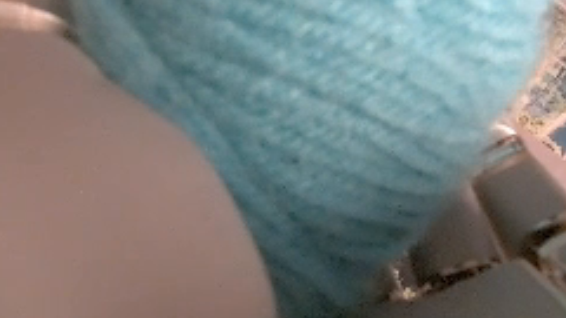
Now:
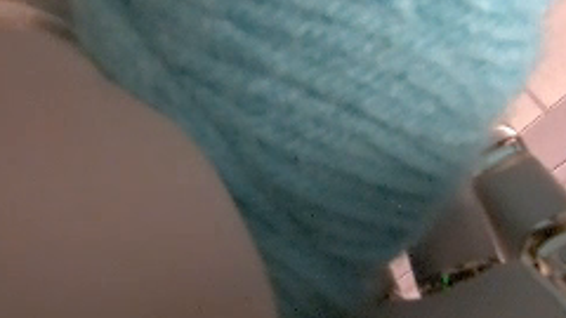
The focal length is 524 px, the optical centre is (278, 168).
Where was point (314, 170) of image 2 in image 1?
moved
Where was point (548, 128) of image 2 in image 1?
out of view
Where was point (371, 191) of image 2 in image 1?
moved
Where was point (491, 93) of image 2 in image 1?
moved
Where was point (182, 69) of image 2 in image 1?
moved
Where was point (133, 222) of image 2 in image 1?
moved
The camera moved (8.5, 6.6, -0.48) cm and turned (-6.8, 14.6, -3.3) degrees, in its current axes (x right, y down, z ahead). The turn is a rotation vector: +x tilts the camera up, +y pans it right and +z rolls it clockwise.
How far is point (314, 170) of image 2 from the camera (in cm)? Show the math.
In image 1: it moved, so can't triangulate
Depth by eye ≈ 7.7 cm
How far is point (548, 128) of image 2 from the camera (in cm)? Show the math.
In image 1: out of view, so can't triangulate
Depth by eye ≈ 56.2 cm
